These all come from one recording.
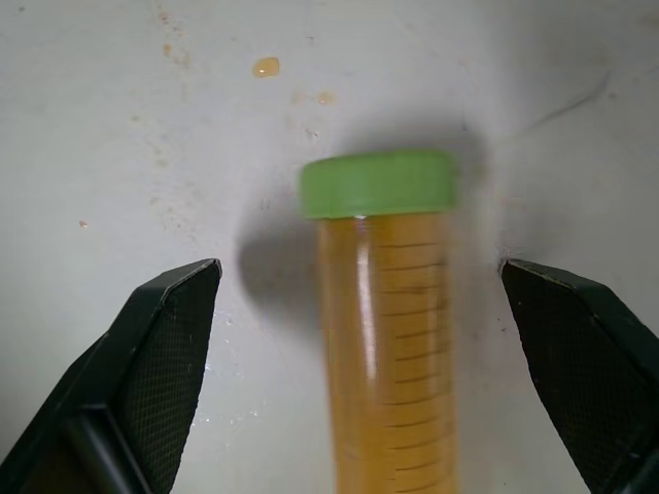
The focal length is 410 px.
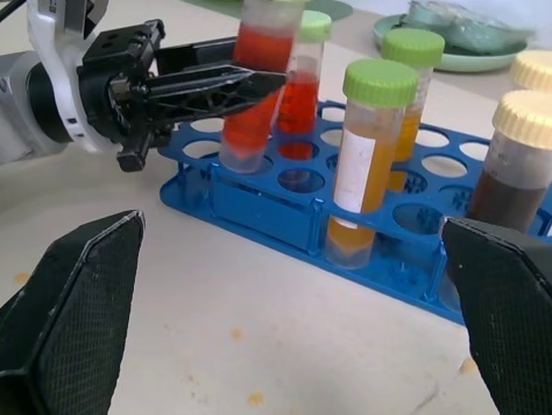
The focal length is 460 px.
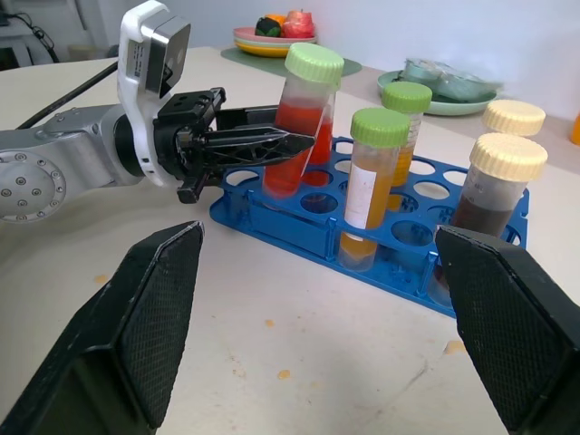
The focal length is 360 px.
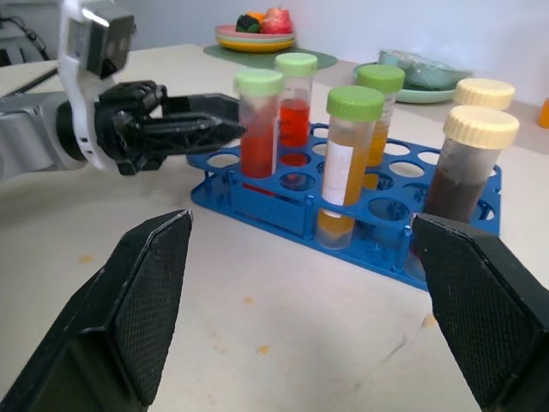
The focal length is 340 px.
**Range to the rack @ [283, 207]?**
Approximately 10.2 inches

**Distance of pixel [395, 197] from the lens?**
Approximately 9.7 inches

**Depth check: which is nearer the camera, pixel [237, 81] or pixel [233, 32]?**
Pixel [237, 81]

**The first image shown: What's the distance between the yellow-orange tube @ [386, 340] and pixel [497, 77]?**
Approximately 2.7 inches

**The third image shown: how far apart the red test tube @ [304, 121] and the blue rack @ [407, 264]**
Approximately 5.1 inches

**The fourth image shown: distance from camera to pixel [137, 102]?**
Approximately 8.9 inches

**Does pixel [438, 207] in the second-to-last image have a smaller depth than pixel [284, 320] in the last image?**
No

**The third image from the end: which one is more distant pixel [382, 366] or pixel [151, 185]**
Pixel [151, 185]

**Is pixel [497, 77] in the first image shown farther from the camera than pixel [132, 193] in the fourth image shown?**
No

